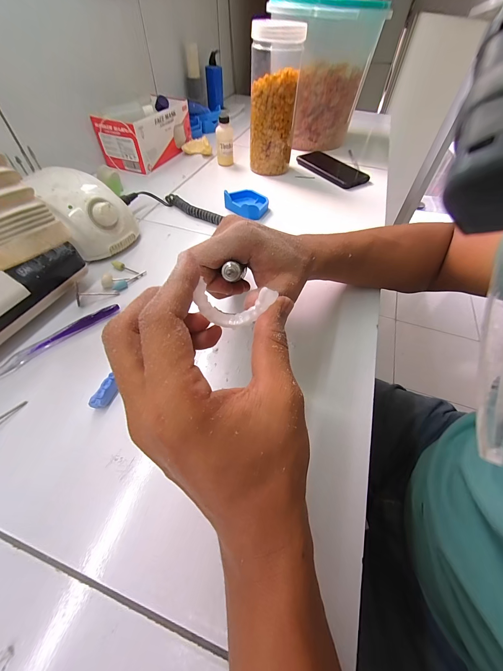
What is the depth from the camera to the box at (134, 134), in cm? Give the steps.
Edges: (101, 151), (190, 121)
Physical size across the line of sight ≈ 21.1 cm
Size in the image = √((190 - 101)² + (151 - 121)²) = 94 px
Focal length ≈ 260 px
Depth = focal length × physical size / size in the image = 260 × 21.1 / 94 = 58.4 cm
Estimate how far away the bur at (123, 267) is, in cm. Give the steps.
Edges: (111, 261), (137, 274)
Physical size across the line of sight ≈ 4.0 cm
Size in the image = √((137 - 111)² + (274 - 261)²) = 29 px
Depth = focal length × physical size / size in the image = 260 × 4.0 / 29 = 35.9 cm
